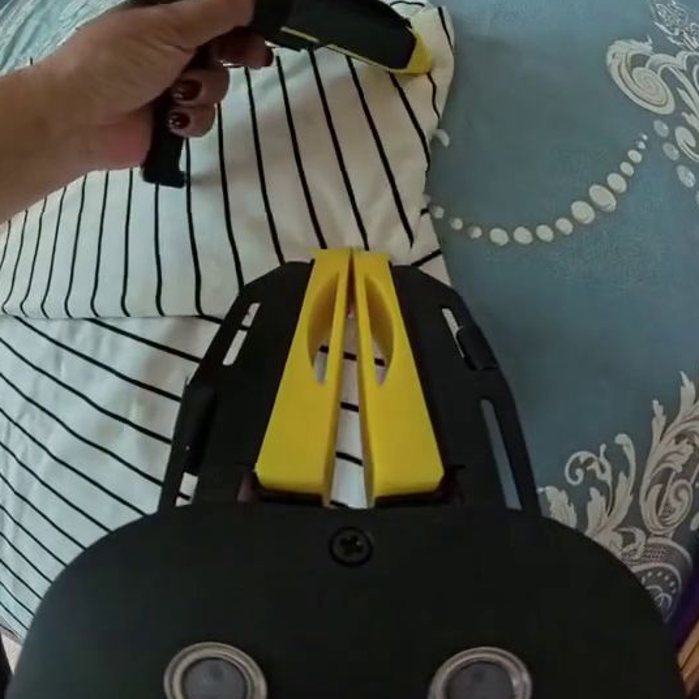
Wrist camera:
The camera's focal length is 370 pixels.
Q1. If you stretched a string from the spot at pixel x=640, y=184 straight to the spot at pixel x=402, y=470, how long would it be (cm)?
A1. 25.9

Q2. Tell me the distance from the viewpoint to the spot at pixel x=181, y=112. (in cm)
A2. 14.6

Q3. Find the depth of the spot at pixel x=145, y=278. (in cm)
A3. 20.9

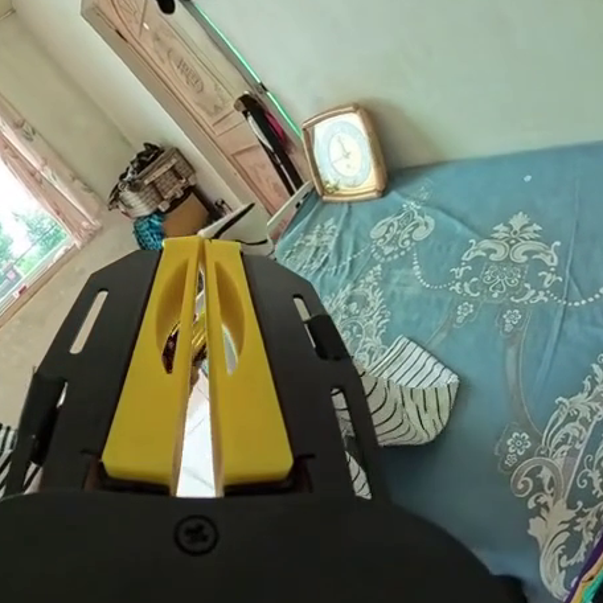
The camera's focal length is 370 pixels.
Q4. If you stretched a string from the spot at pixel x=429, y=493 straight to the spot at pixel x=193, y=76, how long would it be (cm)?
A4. 222.4

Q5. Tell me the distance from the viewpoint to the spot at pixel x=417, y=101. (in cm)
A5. 117.4

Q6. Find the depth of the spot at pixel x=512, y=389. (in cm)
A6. 65.3

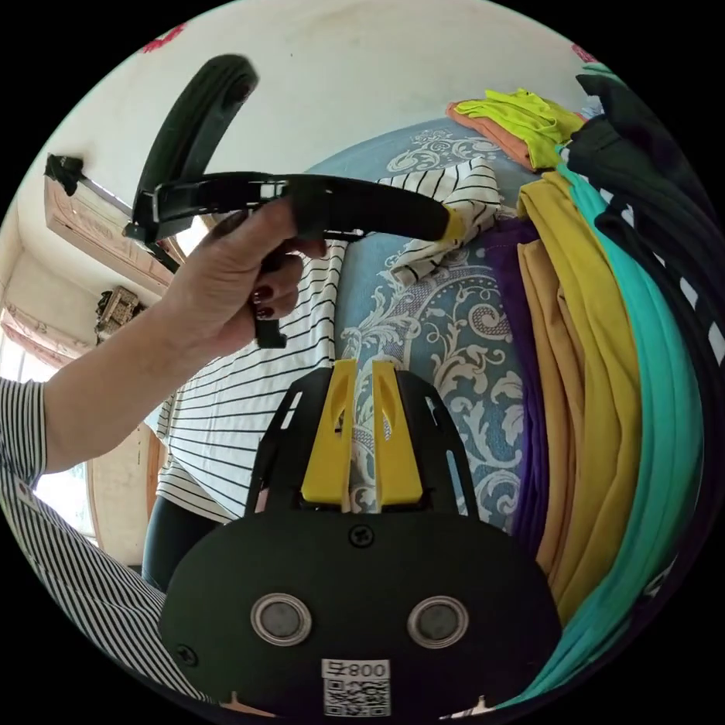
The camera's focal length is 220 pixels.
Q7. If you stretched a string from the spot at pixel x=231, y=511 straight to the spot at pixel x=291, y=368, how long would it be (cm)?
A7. 23.3

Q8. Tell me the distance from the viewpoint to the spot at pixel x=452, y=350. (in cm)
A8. 18.4

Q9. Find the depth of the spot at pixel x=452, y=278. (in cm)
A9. 21.0

